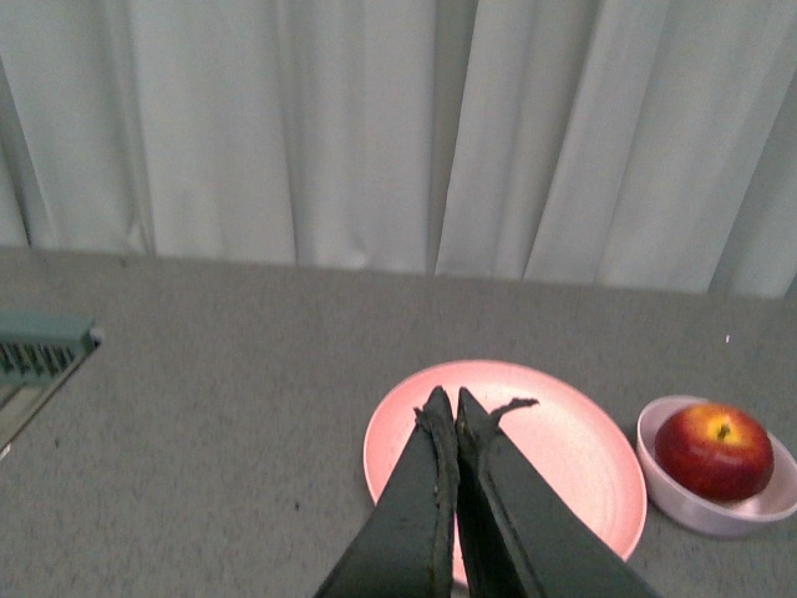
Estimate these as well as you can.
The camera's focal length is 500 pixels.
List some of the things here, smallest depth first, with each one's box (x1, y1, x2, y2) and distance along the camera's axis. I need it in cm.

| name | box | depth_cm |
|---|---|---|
| red apple | [655, 402, 773, 502] | 37.3 |
| pink plate | [364, 360, 646, 559] | 45.0 |
| green dish rack | [0, 311, 100, 451] | 57.7 |
| white curtain | [0, 0, 797, 297] | 60.8 |

